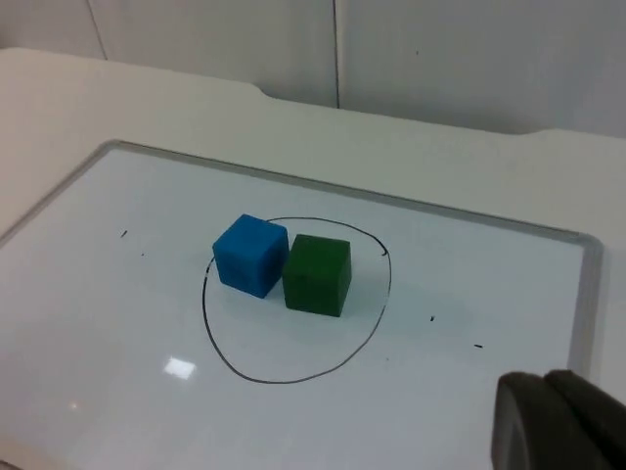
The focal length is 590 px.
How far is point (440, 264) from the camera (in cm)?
56.5
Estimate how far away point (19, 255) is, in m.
0.612
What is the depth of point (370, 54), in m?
0.768
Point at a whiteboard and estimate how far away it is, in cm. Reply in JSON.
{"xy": [118, 382], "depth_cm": 48.8}
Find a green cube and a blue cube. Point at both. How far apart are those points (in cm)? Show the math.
Green cube: at (318, 268), depth ≈ 49.5 cm
Blue cube: at (250, 252), depth ≈ 51.6 cm
Offset across the image ≈ 6.0 cm
Depth offset = 51.6 − 49.5 = 2.1 cm
Distance = √(offset across the image² + depth offset²) = √(6.0² + 2.1²) = 6.4 cm
